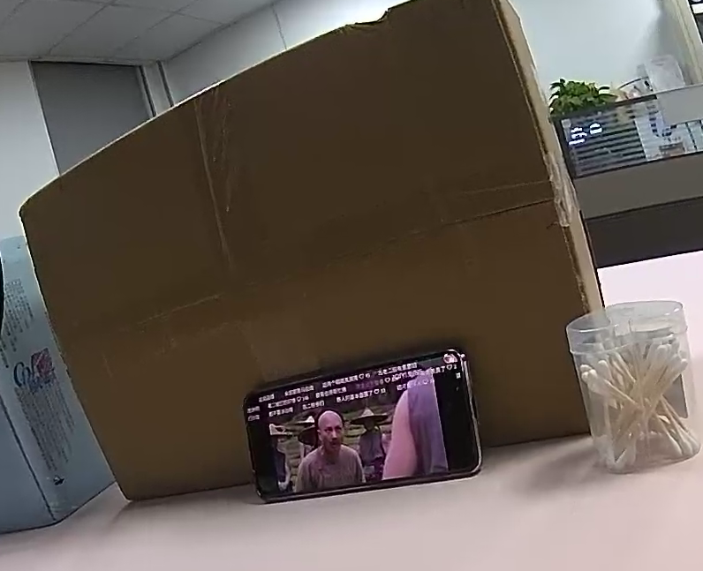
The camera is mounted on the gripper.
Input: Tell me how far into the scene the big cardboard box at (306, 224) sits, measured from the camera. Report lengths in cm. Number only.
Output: 45.1
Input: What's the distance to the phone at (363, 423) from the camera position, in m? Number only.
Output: 0.431
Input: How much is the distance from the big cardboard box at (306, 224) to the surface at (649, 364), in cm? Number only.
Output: 24.0
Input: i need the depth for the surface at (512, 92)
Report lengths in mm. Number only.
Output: 381
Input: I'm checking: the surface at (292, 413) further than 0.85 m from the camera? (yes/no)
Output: no
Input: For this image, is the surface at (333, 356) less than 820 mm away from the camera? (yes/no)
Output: yes
